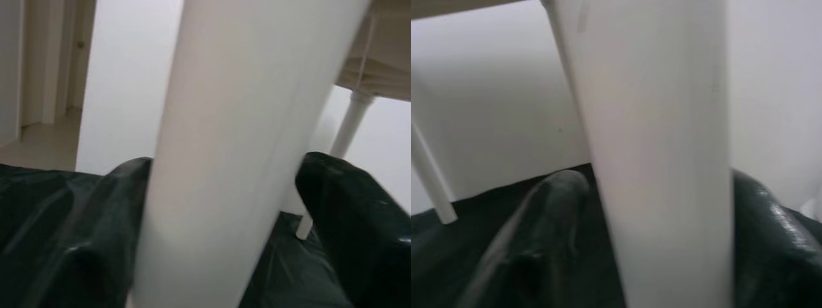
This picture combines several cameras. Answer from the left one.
Question: Give the depth of point (x=154, y=251) relative to the camera. A rough figure will do.
Answer: 7cm or so.

Question: how far point (x=111, y=202) from the leg at (x=245, y=127)
A rough figure will do.
Answer: That's roughly 4cm.

Question: Using depth, how far is point (x=154, y=251) from point (x=118, y=200)? A rough figure will do.
Answer: roughly 2cm

Question: Depth reading at the leg at (x=245, y=127)? A rough figure will do.
Answer: Roughly 6cm from the viewpoint.

Question: How far is point (x=210, y=135) from where the picture was taken? A rough figure will do.
Answer: 6cm, roughly.

